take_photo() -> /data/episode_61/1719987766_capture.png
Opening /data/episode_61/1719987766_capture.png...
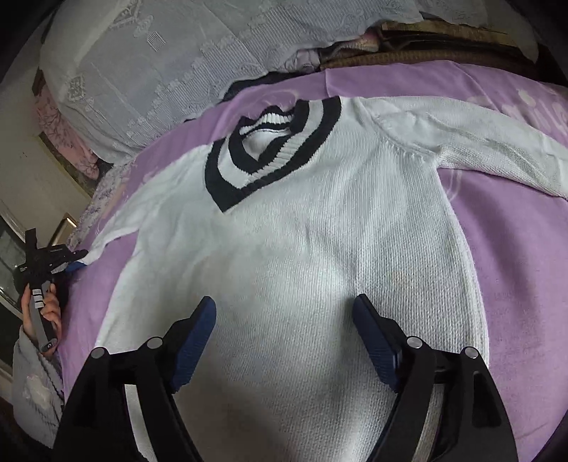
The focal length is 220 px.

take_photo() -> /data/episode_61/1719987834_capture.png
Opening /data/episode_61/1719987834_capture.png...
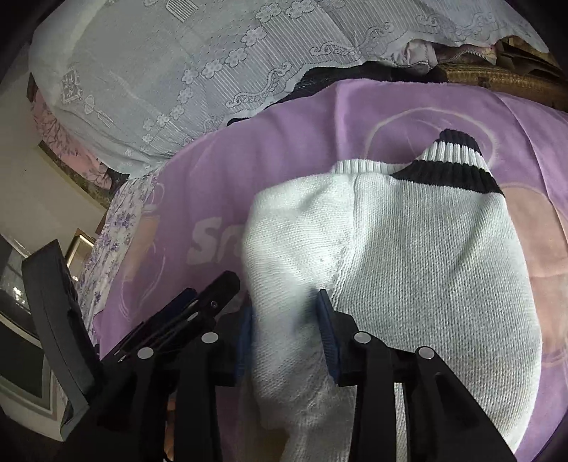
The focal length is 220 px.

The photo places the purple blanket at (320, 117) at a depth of 28 cm.
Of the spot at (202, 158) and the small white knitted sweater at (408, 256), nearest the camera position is the small white knitted sweater at (408, 256).
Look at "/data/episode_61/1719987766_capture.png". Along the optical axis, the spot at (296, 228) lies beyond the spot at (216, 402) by 5 cm.
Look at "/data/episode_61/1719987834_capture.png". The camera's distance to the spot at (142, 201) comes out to 53 cm.
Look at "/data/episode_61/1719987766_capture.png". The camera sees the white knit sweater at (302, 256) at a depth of 13 cm.
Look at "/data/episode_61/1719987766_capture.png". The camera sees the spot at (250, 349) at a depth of 11 cm.
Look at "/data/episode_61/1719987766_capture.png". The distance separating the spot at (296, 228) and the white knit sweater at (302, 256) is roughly 2 cm.
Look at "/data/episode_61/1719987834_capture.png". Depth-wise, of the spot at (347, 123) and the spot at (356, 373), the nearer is the spot at (356, 373).
